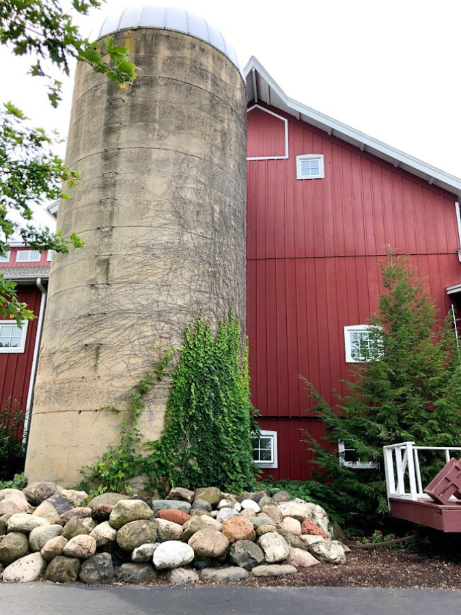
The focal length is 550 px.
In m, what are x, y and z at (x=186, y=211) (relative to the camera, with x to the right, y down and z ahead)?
(-0.76, -1.65, 9.40)

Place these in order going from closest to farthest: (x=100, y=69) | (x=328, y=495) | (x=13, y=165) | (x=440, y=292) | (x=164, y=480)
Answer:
(x=100, y=69) < (x=13, y=165) < (x=164, y=480) < (x=328, y=495) < (x=440, y=292)

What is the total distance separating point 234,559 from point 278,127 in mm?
11793

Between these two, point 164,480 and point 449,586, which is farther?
point 164,480

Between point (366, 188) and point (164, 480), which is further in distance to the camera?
point (366, 188)

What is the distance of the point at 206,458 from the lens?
26.9 ft

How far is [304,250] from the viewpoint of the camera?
1387cm

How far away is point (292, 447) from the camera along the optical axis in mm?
12383

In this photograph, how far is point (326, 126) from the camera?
47.8ft

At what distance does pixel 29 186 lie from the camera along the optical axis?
5715 mm

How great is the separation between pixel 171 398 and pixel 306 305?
6.01 metres

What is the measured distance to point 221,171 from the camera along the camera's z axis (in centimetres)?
1009

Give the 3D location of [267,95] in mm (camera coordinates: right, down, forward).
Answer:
(1007, -5789, 14930)

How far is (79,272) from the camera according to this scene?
910cm

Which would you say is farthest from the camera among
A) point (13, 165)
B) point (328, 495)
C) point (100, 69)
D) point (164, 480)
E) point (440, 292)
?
point (440, 292)

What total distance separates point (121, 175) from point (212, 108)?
2.30 meters

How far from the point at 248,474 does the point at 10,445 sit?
6.34 metres

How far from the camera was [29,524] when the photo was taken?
6.39 m

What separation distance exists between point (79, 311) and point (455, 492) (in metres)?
6.18

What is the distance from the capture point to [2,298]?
4.95 metres

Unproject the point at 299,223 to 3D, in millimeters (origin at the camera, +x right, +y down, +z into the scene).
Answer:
(1782, -2161, 14125)

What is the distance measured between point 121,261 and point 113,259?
15 cm

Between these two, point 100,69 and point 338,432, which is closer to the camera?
point 100,69
